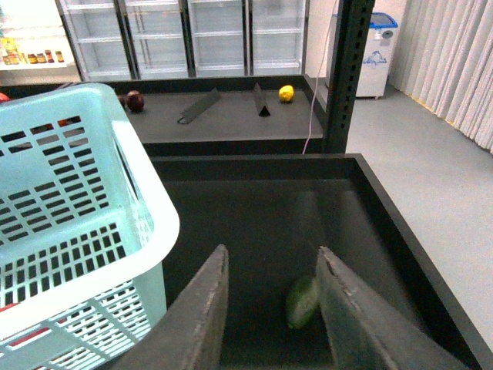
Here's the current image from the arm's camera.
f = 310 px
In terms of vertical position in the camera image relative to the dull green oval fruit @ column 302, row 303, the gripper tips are further up.
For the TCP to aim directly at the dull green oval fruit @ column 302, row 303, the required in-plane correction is 8.0 centimeters to the right and 33.4 centimeters down.
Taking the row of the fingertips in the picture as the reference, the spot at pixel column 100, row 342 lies below it.
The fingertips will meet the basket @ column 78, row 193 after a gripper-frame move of 23.5 centimeters to the left, 14.1 centimeters down and 27.3 centimeters forward.
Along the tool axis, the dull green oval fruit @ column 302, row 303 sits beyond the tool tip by 25.6 centimeters.
